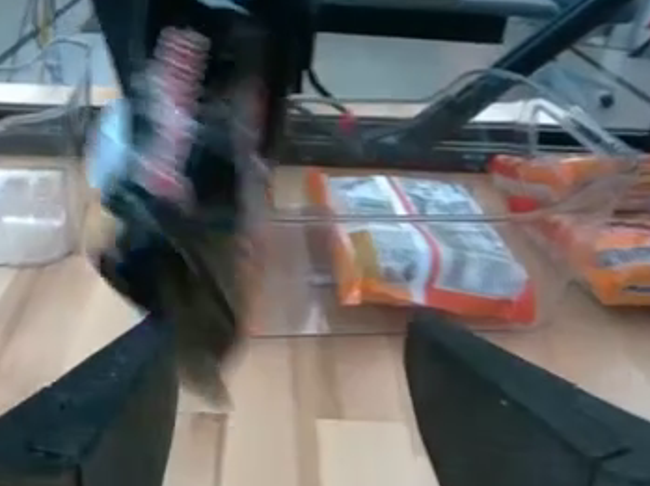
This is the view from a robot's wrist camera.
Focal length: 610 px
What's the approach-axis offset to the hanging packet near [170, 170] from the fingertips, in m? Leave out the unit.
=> 0.033
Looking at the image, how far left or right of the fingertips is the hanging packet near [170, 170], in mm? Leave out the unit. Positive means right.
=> -26
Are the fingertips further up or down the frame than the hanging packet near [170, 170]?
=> down
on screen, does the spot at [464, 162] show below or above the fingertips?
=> above
